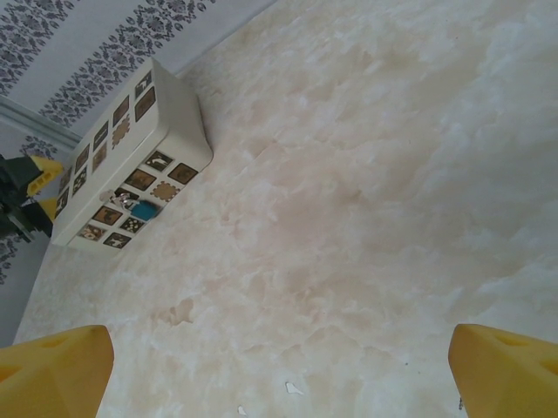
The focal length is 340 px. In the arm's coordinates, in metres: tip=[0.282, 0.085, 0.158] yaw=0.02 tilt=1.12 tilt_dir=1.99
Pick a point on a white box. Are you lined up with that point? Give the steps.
White box: at (150, 137)
Where the gripper would land if it went straight down: (444, 374)
Error right in the image: about -0.225 m
Error up in the image: about 0.245 m
Image right, in the arm's axes = (cos(yaw), sin(yaw)) = (cos(0.02), sin(0.02)) = (1.000, 0.020)
Image up, in the arm's axes = (-sin(yaw), cos(yaw)) = (-0.020, 1.000)
Move = error right * image right + error up * image up = -0.225 * (1.000, 0.020) + 0.245 * (-0.020, 1.000) = (-0.230, 0.240) m
Goal = tip + move = (0.282, 0.085) + (-0.230, 0.240) = (0.052, 0.325) m
Length of the move = sqrt((-0.230)^2 + 0.240^2) = 0.332 m
Lined up (within 0.02 m)? 0.332 >= 0.02, so no
